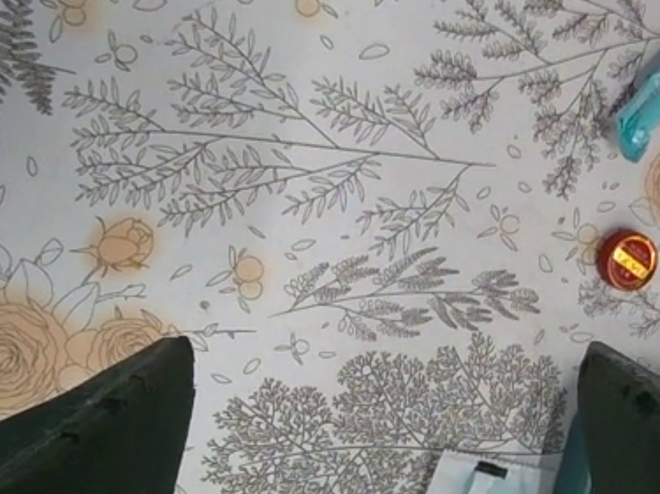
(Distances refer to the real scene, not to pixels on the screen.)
- Please give distance of pixel (x=303, y=464) from pixel (x=199, y=194).
- 0.115 metres.
- Taking depth into account, what's the distance between pixel (x=67, y=79) and pixel (x=476, y=252)?
- 0.163 metres.
- Say the depth of pixel (x=199, y=194).
- 0.276 metres.
- Pixel (x=67, y=79) and pixel (x=645, y=227): which of them is farther from the lens?
- Pixel (x=645, y=227).
- I'd like to know which is nearer the camera: pixel (x=303, y=464) or pixel (x=0, y=122).
- Pixel (x=0, y=122).
- Estimate depth: pixel (x=94, y=102).
- 0.263 metres.
- Between pixel (x=0, y=122) and pixel (x=645, y=227), what's the distance?
- 0.255 metres.
- At what distance from the camera does pixel (x=476, y=252) appear?
- 0.304 metres.
